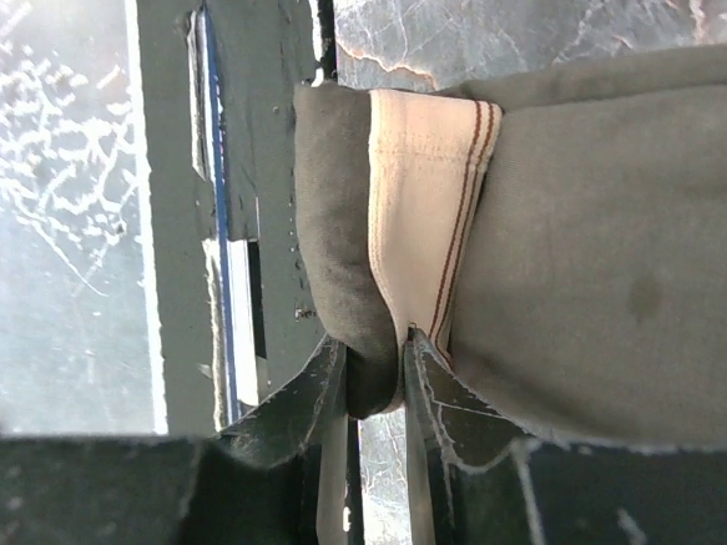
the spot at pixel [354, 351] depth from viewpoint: 5.1 in
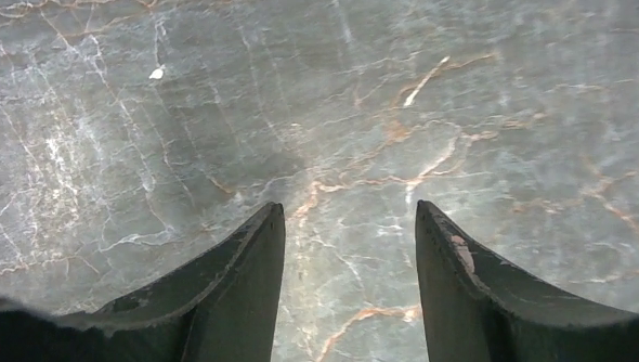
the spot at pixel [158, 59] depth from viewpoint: 7.2 in
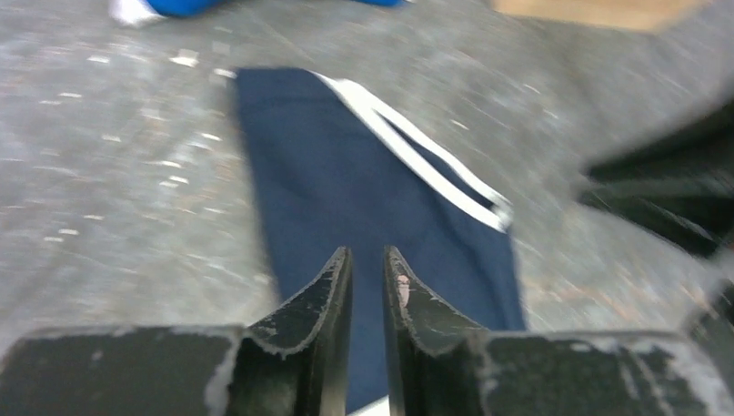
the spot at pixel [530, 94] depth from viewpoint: 11.7 in
